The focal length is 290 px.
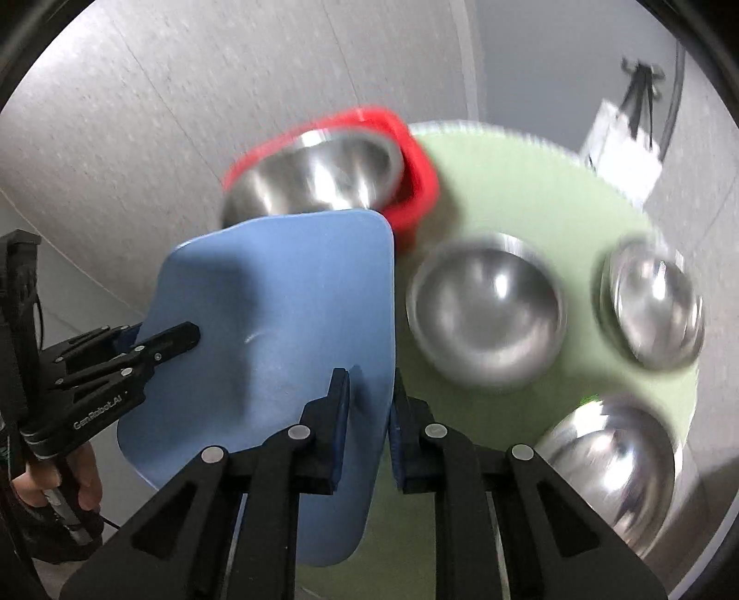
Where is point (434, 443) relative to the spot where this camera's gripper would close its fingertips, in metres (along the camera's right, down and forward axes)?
(0.018, 0.000, -0.059)

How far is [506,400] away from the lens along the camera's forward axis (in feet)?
0.634

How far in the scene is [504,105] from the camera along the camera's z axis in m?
0.949

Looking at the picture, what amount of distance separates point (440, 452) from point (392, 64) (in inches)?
48.85

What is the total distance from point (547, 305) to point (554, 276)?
2.3cm

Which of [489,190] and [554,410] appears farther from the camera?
[489,190]

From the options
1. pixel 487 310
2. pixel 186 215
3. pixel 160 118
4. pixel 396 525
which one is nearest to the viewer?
pixel 396 525

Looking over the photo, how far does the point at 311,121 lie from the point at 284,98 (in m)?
0.149

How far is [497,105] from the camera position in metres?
0.984

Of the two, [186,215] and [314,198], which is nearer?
[314,198]

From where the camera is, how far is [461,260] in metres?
0.217

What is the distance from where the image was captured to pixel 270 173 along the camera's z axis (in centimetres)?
31.8

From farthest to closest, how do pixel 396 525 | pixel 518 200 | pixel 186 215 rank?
pixel 186 215 > pixel 518 200 > pixel 396 525

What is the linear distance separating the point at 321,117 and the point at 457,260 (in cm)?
99.1

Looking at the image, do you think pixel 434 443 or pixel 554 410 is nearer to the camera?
pixel 434 443

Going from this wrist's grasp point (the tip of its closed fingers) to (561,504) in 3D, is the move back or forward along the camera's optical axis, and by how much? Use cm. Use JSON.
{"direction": "back", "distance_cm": 8.5}

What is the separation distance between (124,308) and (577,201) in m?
1.587

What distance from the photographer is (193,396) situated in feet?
0.596

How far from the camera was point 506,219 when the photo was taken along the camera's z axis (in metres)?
0.264

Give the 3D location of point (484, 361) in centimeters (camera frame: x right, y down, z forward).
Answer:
(8.8, 3.8, 19.4)

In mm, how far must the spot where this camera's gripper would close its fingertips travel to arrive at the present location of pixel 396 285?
150

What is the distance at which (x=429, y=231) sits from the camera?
28.2 cm

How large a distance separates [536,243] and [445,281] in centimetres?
11.8

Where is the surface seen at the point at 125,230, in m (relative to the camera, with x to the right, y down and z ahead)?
(-0.931, -0.308, 0.793)

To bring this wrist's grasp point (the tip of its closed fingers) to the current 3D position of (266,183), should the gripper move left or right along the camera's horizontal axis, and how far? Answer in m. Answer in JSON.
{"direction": "left", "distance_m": 0.124}

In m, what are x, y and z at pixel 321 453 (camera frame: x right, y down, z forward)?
(-0.012, 0.039, 0.071)

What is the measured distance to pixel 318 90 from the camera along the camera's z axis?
0.798 metres
